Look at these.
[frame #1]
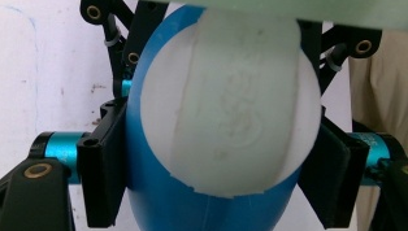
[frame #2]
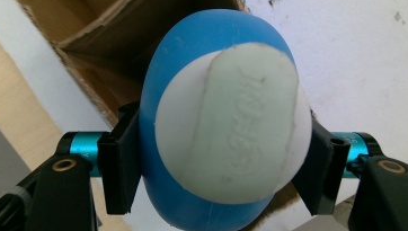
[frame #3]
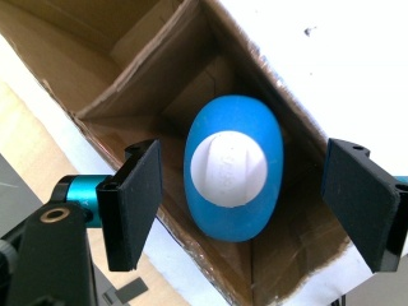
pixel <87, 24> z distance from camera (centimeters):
27
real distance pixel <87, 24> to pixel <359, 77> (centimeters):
27
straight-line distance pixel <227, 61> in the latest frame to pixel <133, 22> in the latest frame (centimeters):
11
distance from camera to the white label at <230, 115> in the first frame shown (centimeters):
6
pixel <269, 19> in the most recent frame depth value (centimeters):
28
